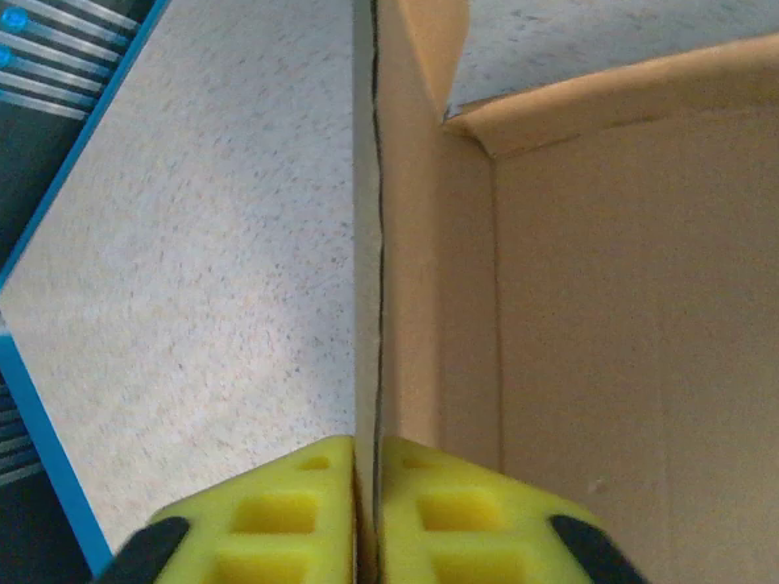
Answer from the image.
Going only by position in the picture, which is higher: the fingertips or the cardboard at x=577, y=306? The cardboard at x=577, y=306
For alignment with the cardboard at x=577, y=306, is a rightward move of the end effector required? Yes
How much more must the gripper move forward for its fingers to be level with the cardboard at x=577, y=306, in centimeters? 17.3
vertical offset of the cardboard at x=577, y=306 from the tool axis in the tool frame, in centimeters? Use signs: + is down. 6.7
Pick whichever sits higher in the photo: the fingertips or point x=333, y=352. Point x=333, y=352
